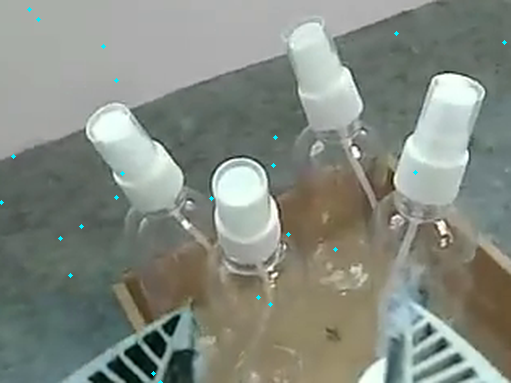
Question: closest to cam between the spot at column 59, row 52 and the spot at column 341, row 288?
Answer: the spot at column 341, row 288

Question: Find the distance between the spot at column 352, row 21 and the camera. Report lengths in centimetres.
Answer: approximately 53.6 centimetres

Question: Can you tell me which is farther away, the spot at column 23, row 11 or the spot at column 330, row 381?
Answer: the spot at column 23, row 11

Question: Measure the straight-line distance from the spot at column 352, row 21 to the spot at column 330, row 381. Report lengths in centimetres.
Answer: approximately 29.6 centimetres

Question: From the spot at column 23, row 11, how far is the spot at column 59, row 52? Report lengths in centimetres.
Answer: approximately 3.5 centimetres

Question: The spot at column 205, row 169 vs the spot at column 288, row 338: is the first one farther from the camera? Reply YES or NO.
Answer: YES

